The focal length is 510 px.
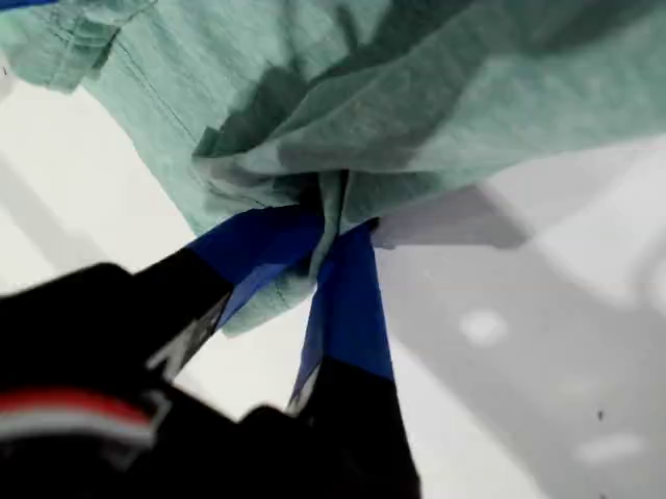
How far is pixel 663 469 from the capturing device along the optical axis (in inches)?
5.28

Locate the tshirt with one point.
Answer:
(416, 94)
